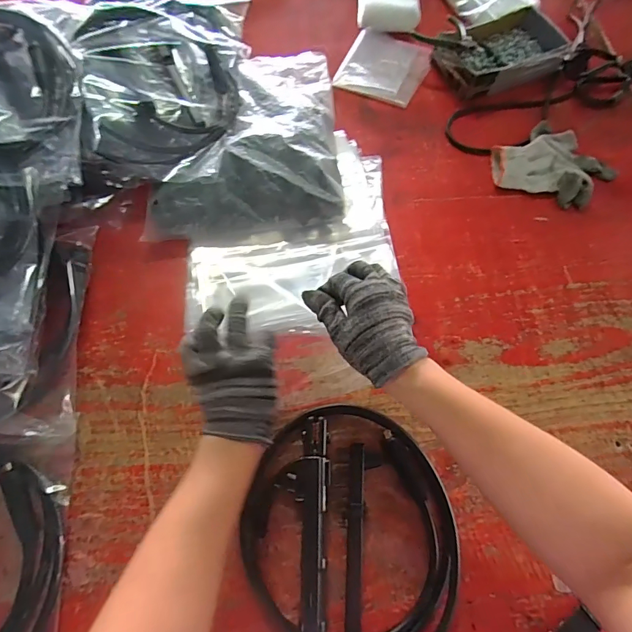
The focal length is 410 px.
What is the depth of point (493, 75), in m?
0.69
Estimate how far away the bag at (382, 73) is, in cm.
73.1
